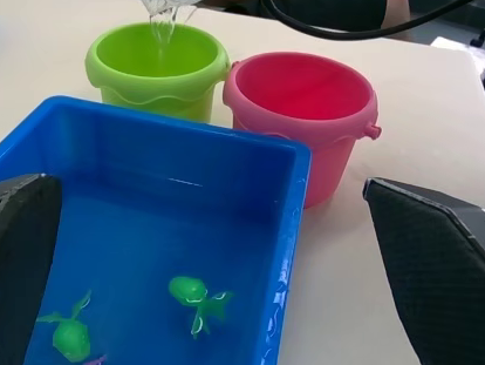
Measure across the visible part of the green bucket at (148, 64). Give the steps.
Real size: about 10.9 cm
Edges: (88, 53), (222, 79)
Size in pixels = sqrt((222 - 88)^2 + (79 - 53)^2) = 136 px
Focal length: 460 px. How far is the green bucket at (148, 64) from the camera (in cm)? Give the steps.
Distance = focal length * real size / size in pixels = 460 * 10.9 / 136 = 36.9 cm
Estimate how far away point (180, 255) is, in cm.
31.3
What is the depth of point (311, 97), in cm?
39.9
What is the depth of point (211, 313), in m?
0.271
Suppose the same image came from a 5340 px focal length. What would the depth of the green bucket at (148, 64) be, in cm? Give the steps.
Distance = focal length * real size / size in pixels = 5340 * 10.9 / 136 = 428.0 cm
